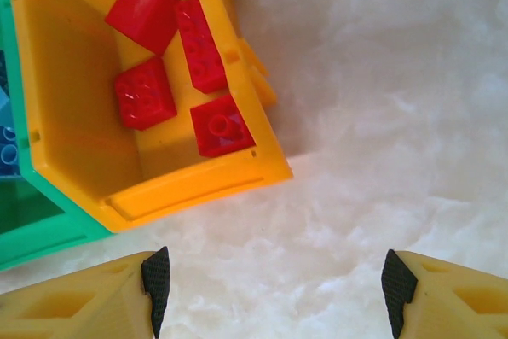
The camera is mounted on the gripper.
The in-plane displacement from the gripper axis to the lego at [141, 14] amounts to 3.5 inches left and 2.0 inches up.
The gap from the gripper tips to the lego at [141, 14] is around 7.8 inches.
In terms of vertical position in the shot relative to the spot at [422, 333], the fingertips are further up.
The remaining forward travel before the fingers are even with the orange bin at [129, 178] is 5.0 inches.
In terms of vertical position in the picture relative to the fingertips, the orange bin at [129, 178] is further up.
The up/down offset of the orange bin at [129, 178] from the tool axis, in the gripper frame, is 2.0 inches down.
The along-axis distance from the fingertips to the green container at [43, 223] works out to 3.8 inches.
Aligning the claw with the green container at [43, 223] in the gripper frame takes 5.7 inches left and 2.5 inches down.
